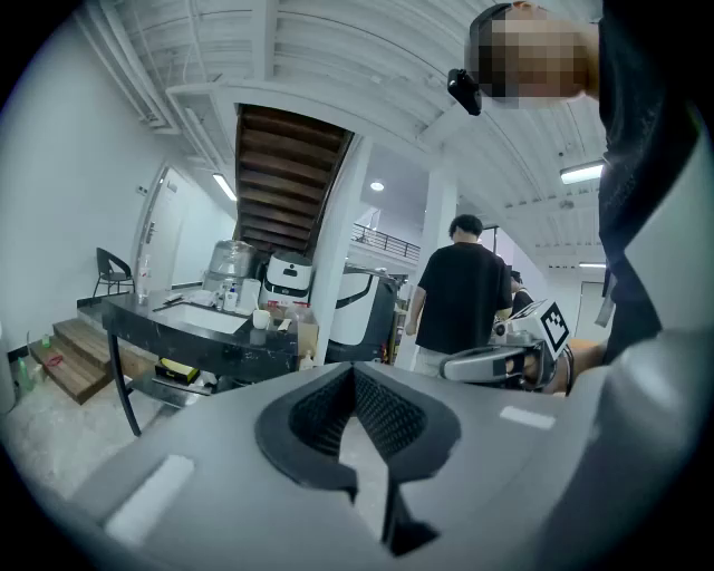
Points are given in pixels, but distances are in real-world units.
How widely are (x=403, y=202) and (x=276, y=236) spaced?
3757 mm

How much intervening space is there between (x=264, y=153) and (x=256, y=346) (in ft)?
7.548

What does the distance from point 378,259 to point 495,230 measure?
201.93 inches

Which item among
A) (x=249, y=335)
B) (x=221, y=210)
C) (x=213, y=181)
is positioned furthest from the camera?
(x=221, y=210)

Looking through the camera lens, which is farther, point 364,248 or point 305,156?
point 364,248

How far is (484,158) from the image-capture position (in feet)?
4.901

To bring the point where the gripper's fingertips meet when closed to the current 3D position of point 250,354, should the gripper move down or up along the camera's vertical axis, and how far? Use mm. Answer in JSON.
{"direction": "down", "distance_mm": 221}

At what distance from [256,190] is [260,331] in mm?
2294

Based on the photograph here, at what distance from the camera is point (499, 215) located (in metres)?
2.046

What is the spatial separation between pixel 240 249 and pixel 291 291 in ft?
2.766

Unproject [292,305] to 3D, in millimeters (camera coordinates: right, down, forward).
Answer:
(-649, 222, 1678)

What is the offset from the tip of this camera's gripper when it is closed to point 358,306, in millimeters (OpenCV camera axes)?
(25, 183, 1643)

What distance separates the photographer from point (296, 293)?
6.420 feet

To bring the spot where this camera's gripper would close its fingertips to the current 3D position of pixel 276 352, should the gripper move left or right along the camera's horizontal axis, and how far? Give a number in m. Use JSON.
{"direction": "left", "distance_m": 0.318}

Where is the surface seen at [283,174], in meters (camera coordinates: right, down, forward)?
(-0.956, -1.463, 1.925)

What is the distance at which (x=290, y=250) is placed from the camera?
9.925ft

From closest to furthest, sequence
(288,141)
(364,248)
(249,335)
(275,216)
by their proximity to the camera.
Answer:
1. (249,335)
2. (288,141)
3. (275,216)
4. (364,248)

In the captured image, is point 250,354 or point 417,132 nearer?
point 250,354

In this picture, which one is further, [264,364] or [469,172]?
[469,172]

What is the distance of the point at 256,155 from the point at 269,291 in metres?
1.742

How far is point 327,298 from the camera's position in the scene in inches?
54.67

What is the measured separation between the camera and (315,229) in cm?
296.0

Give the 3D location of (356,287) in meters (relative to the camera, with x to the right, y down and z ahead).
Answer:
(0.010, 0.037, 1.780)

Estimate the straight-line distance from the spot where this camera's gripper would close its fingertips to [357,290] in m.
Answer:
1.664

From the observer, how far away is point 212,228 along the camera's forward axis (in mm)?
3453

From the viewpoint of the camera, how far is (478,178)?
5.662ft

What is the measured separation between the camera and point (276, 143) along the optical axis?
1.513 m
